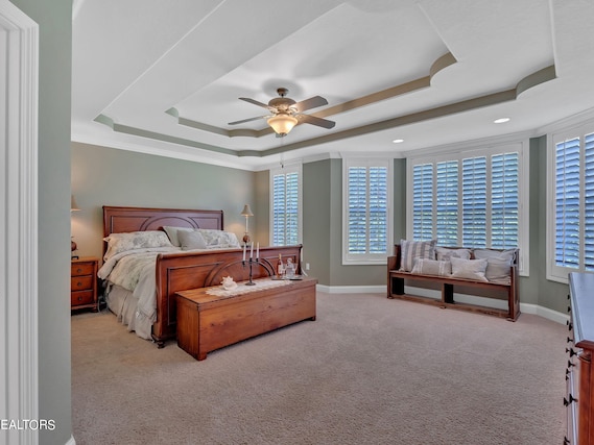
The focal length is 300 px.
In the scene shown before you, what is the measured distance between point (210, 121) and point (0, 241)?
348cm

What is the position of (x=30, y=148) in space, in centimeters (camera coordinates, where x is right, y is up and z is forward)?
(-110, 31, 126)

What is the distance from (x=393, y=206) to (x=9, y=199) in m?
5.11

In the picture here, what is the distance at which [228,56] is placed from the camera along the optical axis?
226cm

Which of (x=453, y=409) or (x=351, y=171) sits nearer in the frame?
(x=453, y=409)

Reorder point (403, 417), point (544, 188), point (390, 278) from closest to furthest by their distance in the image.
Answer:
point (403, 417), point (544, 188), point (390, 278)

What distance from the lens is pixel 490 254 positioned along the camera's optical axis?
14.6 ft

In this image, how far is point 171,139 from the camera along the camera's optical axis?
478 cm

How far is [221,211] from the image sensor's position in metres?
6.12

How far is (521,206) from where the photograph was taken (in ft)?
14.0

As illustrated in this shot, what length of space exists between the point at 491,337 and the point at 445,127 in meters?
2.58

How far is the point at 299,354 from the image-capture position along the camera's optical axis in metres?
2.87

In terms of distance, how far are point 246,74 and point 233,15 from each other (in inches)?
44.2

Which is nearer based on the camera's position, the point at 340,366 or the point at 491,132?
the point at 340,366

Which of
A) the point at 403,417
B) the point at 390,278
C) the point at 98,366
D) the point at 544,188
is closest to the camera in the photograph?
the point at 403,417

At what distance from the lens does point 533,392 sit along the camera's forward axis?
7.34ft

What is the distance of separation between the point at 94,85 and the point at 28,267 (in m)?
2.17

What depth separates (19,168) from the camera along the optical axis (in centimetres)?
122

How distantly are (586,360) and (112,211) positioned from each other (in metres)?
5.25

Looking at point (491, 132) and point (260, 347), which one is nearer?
point (260, 347)

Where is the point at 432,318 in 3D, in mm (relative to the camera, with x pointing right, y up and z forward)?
(1771, -1255, 3991)

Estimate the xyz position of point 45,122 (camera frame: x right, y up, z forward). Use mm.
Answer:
(-1131, 450, 1363)

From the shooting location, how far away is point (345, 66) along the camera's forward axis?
2.75 metres
